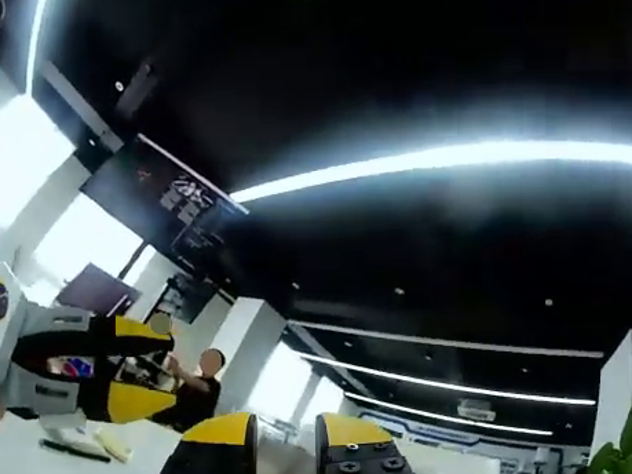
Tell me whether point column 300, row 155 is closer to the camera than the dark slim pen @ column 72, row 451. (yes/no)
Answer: No.
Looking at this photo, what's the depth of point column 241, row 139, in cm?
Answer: About 261.2 cm.
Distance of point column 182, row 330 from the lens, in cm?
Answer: About 419.5 cm.
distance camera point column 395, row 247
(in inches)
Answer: About 108.1 in.
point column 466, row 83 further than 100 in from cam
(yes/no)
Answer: No.
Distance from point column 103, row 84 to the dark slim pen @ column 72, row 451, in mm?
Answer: About 3958 mm.
